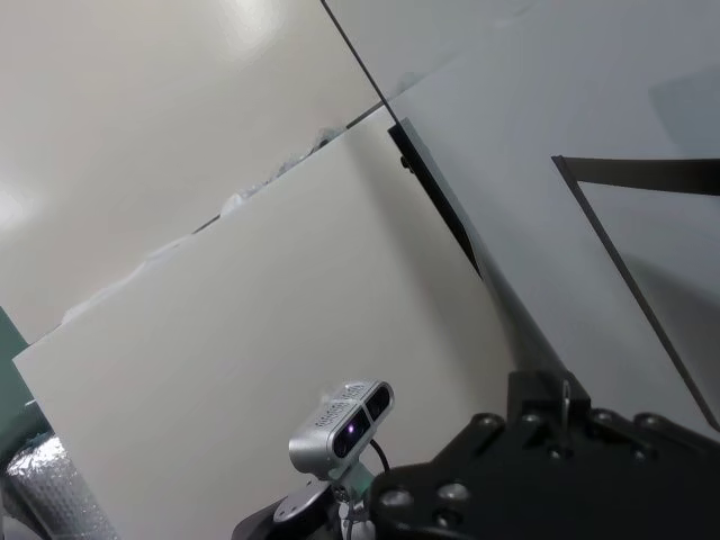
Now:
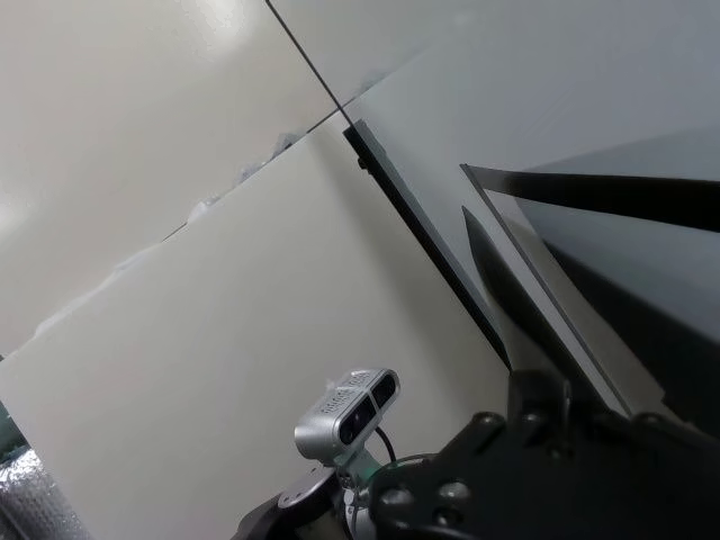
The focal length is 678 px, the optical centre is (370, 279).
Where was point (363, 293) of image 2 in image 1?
[395, 293]
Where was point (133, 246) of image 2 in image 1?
[164, 238]
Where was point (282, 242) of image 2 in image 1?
[316, 239]
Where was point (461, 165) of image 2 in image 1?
[554, 158]
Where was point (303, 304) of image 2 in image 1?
[334, 302]
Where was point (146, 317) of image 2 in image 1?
[177, 309]
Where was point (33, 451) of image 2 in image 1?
[57, 439]
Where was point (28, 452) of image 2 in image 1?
[51, 440]
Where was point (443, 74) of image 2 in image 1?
[563, 63]
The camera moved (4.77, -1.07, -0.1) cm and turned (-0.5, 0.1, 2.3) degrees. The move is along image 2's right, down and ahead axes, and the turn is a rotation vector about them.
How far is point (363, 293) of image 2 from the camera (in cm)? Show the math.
Match in image 1: (395, 293)
Lens distortion: small
Corrected for the turn = (395, 293) rotated by (0.5, -0.1, -2.3) degrees = (394, 286)
Parallax in x = 394 − 363 = 31 px
Pixels from centre = 394 − 370 = 24 px
Depth = (focal length × move right − pixels from centre × move ahead) ÷ parallax = (678 × 4.77 − 24 × (-0.1)) ÷ 31 = (3234.06 − (-2.4)) ÷ 31 = 3236.46 ÷ 31 = 104.4 cm
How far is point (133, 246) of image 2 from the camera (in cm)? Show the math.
Match in image 1: (164, 238)
Lens distortion: small
Corrected for the turn = (164, 238) rotated by (0.5, -0.1, -2.3) degrees = (161, 240)
Parallax in x = 161 − 133 = 28 px
Pixels from centre = 161 − 370 = -209 px
Depth = (focal length × move right − pixels from centre × move ahead) ÷ parallax = (678 × 4.77 − (-209) × (-0.1)) ÷ 28 = (3234.06 − 20.9) ÷ 28 = 3213.16 ÷ 28 = 114.8 cm
